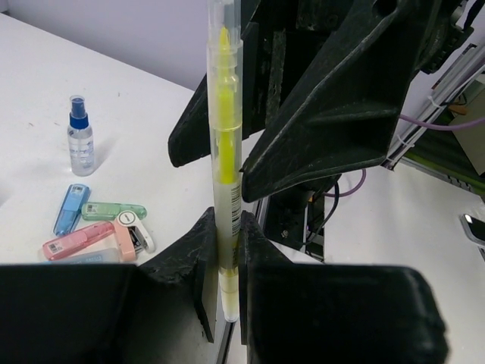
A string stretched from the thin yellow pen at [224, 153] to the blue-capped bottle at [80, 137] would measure 376mm.
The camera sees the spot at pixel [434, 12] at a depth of 111mm.
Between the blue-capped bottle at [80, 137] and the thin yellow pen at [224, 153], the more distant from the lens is the blue-capped bottle.
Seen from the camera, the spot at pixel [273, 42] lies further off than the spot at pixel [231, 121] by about 50mm.
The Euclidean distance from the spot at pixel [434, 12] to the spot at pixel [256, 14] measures 69mm.
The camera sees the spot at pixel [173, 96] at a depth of 670mm.
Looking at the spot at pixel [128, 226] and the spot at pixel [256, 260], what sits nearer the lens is the spot at pixel [256, 260].
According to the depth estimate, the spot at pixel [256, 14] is 130mm from the camera.
